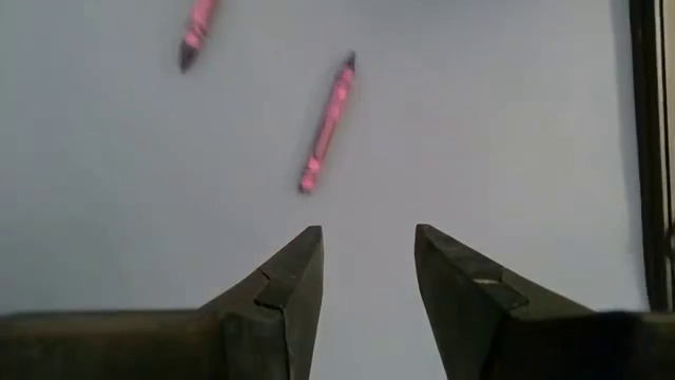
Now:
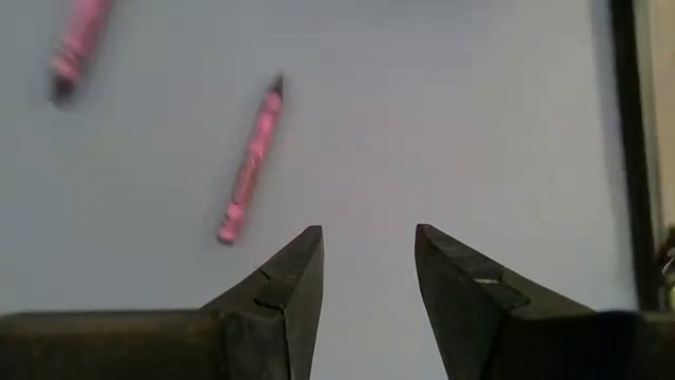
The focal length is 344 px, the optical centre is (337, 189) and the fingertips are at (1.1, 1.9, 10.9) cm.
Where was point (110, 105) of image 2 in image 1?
[222, 72]
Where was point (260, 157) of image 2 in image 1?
[336, 120]
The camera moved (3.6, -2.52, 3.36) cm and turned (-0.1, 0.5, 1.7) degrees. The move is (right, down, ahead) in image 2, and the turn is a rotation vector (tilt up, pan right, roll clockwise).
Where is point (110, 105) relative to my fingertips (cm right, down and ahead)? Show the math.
In image 1: (222, 72)
Lens distortion: small
Corrected for the turn = (222, 72) rotated by (0.1, -0.5, -1.7) degrees = (215, 74)
Parallax in x = 215 - 110 = 105 px
Pixels from centre = 215 - 337 = -122 px
Depth = (focal length × move right - pixels from centre × move ahead) / parallax = (344 × 3.6 - (-122) × 3.36) / 105 = (1238.4 - (-409.92)) / 105 = 1648.32 / 105 = 15.7 cm
Right of the camera ≈ -10.5 cm
Down from the camera ≈ -3.9 cm
Offset = (right, down, depth) - fingertips = (-10.5, -3.9, 15.7) - (1.1, 1.9, 10.9) = (-11.6, -5.8, 4.8) cm
Would the fingertips close on that exact spot? no
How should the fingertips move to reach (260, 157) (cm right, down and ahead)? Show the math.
In image 1: (336, 120)
Lens distortion: small
Corrected for the turn = (336, 120) rotated by (0.1, -0.5, -1.7) degrees = (331, 119)
Parallax in x = 331 - 260 = 71 px
Pixels from centre = 331 - 337 = -6 px
Depth = (focal length × move right - pixels from centre × move ahead) / parallax = (344 × 3.6 - (-6) × 3.36) / 71 = (1238.4 - (-20.16)) / 71 = 1258.56 / 71 = 17.7 cm
Right of the camera = (x - centre x) × depth / focal length = (260 - 337) × 17.7 / 344 = -4.0 cm
Down from the camera = (y - centre y) × depth / focal length = (157 - 189) × 17.7 / 344 = -1.6 cm
Offset = (right, down, depth) - fingertips = (-4.0, -1.6, 17.7) - (1.1, 1.9, 10.9) = (-5.1, -3.5, 6.8) cm
Would the fingertips close on that exact spot? no
